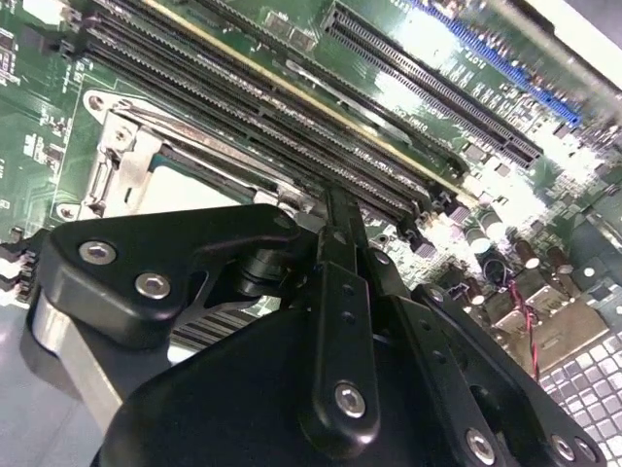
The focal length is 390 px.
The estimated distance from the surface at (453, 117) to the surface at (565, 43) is 7.1 cm.
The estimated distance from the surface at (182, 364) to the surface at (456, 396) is 5.1 cm.
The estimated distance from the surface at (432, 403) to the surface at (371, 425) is 1.6 cm.
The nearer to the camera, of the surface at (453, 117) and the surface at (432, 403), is the surface at (432, 403).
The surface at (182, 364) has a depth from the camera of 6.5 cm.
